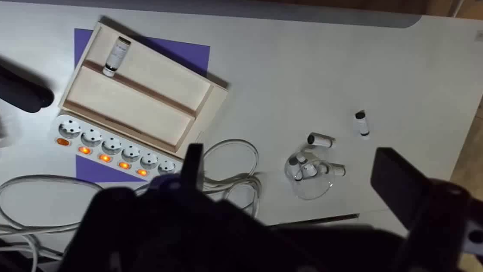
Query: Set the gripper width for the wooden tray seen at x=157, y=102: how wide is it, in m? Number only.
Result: 0.183
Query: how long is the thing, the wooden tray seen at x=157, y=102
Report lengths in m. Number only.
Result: 0.286
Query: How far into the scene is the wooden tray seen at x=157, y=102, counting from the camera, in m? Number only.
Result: 0.666
